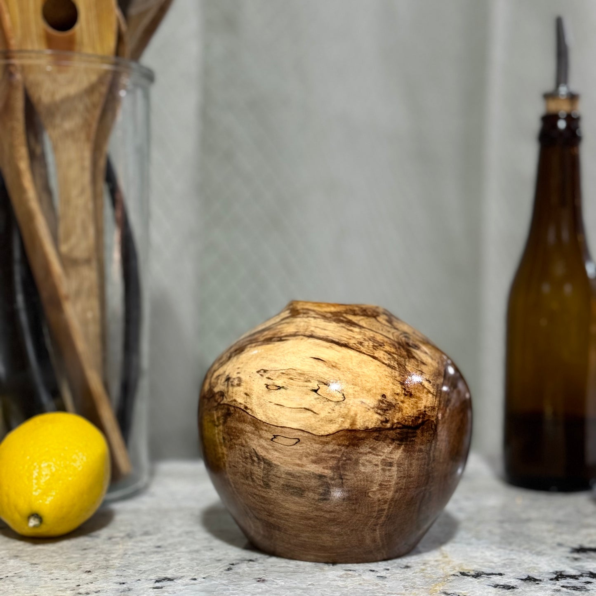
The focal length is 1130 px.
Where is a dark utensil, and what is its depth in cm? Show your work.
Location: (129, 307)
Edges: (108, 159), (127, 441)
Size in pixels = √((127 − 108)² + (441 − 159)²) = 283 px
Actual size ≈ 17.8 cm
Distance = focal length × actual size / size in pixels = 1130 × 17.8 / 283 = 71.1 cm
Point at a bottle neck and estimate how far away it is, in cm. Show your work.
Location: (558, 181)
Edges: (557, 243), (561, 112)
Size in pixels = √((561 − 557)² + (243 − 112)²) = 131 px
Actual size ≈ 8.4 cm
Distance = focal length × actual size / size in pixels = 1130 × 8.4 / 131 = 72.5 cm
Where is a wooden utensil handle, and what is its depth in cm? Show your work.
Location: (80, 238)
Edges: (69, 135), (98, 372)
Size in pixels = √((98 − 69)² + (372 − 135)²) = 239 px
Actual size ≈ 14.4 cm
Distance = focal length × actual size / size in pixels = 1130 × 14.4 / 239 = 68.1 cm
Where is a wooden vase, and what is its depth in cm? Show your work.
Location: (334, 432)
Edges: (201, 408), (465, 456)
Size in pixels = √((465 − 201)² + (456 − 408)²) = 268 px
Actual size ≈ 13.3 cm
Distance = focal length × actual size / size in pixels = 1130 × 13.3 / 268 = 56.1 cm
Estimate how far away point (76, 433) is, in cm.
61.8
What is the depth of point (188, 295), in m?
0.812
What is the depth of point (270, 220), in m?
0.830
